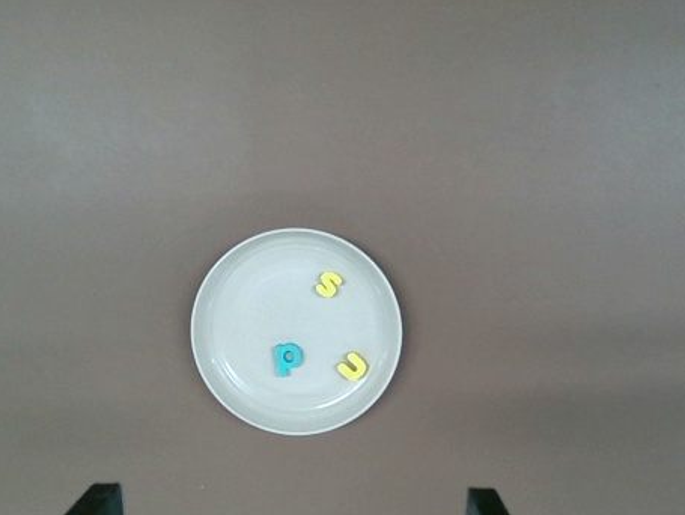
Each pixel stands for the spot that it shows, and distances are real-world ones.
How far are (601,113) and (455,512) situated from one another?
1.356ft

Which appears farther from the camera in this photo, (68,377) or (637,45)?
(68,377)

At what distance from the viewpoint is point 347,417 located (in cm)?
55.3

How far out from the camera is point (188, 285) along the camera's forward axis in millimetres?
567

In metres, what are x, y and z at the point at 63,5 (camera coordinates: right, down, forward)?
(-0.259, -0.234, 0.547)

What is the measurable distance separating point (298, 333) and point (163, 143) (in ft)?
0.727

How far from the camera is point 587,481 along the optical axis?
1.882 feet

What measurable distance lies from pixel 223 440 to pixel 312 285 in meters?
0.185

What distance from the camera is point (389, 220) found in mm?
557

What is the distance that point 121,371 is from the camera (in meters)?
0.577

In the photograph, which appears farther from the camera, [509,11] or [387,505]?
[387,505]

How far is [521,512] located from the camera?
0.578 meters

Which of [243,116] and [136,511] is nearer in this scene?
[243,116]

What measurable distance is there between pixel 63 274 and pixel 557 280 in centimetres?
48.1

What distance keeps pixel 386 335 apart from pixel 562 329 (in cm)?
17.2

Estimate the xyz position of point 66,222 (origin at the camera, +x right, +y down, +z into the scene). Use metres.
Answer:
(-0.268, -0.034, 0.565)

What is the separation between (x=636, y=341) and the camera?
561 mm

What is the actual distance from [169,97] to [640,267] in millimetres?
474

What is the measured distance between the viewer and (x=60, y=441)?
58.5 centimetres

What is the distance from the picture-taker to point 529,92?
544 mm

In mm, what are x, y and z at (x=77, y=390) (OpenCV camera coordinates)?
(-269, 135, 579)
